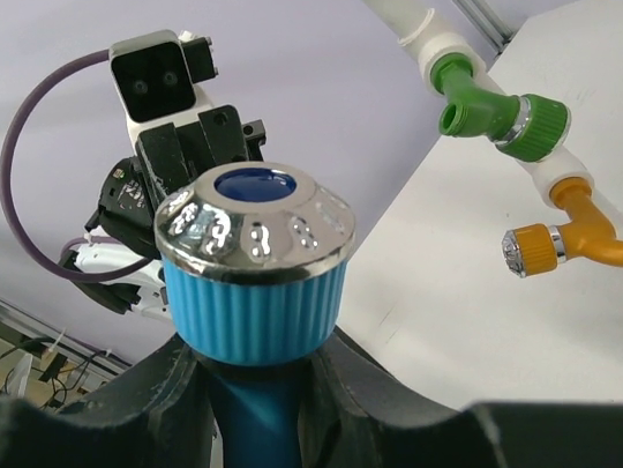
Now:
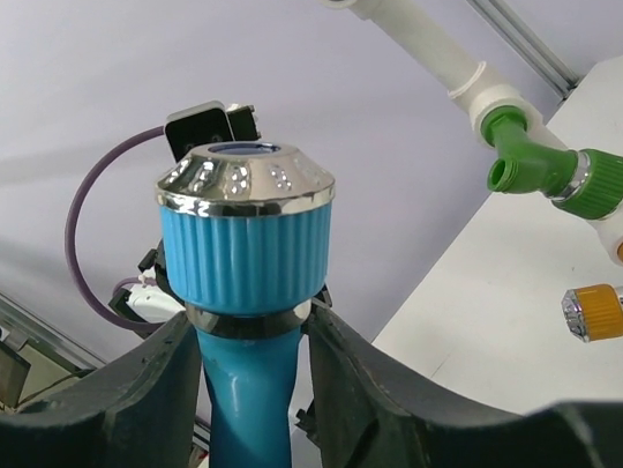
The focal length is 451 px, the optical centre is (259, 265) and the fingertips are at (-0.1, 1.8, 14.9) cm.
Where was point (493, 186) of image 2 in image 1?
[444, 130]
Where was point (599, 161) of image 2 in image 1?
[538, 105]
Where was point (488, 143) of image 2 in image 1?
[437, 91]
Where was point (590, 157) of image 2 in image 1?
[530, 102]
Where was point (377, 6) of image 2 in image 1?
out of view
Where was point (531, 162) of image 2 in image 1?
[479, 106]
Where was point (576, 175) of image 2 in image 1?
[518, 119]
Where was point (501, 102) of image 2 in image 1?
[449, 49]
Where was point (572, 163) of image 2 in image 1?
[515, 108]
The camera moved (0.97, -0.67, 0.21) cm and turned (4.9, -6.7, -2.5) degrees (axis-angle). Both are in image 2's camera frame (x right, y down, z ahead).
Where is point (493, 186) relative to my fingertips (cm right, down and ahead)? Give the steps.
Same point in image 1: (444, 130)
Lens distortion: small
Without the rotation = (444, 130) rotated by (-4.9, 6.7, 2.5) degrees = (509, 174)
Shift in x = 509 - 493 = 16 px
Pixels from centre = 509 - 259 = 250 px
Depth = (focal length × move right - pixels from centre × move ahead) / shift = (451 × 0.97 - 250 × 0.21) / 16 = (437.47 - 52.5) / 16 = 384.97 / 16 = 24.1 cm
Right of the camera = (x - centre x) × depth / focal length = (493 - 259) × 24.1 / 451 = 12.5 cm
Down from the camera = (y - centre y) × depth / focal length = (186 - 265) × 24.1 / 451 = -4.2 cm
Offset = (right, down, depth) - fingertips = (12.5, -4.2, 24.1) - (-0.1, 1.8, 14.9) = (12.6, -6.0, 9.2) cm
Between the fingers? no
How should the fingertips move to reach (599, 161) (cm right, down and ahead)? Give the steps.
Same point in image 1: (538, 105)
Lens distortion: small, but the shift is too small to rely on once the turn is undone
Depth ≈ 24.6 cm
Right of the camera ≈ 18.8 cm
Down from the camera ≈ -5.8 cm
Offset = (right, down, depth) - fingertips = (18.8, -5.8, 24.6) - (-0.1, 1.8, 14.9) = (18.9, -7.6, 9.7) cm
Between the fingers? no
